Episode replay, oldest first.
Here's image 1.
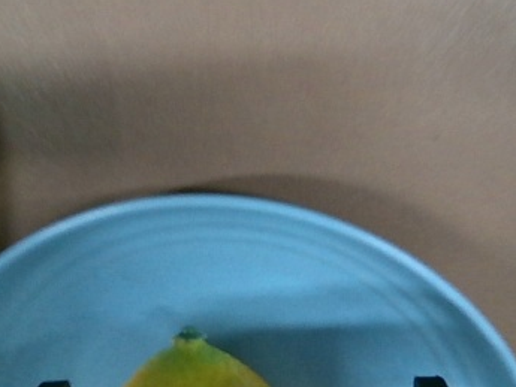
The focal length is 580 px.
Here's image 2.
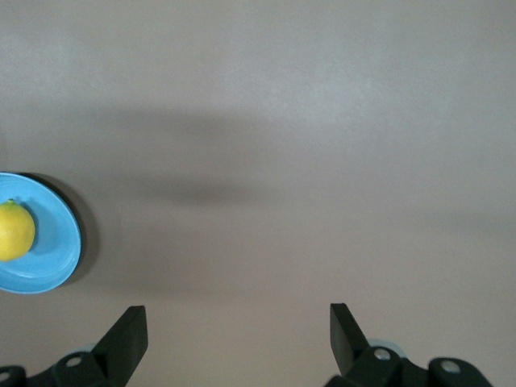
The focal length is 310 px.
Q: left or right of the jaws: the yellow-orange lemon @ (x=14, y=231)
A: Left.
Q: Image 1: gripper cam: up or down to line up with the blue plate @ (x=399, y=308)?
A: Up.
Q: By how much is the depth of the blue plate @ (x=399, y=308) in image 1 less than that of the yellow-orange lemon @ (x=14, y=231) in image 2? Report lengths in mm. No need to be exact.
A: 273 mm.
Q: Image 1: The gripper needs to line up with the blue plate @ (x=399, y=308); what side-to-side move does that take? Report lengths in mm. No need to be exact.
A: 44 mm right.
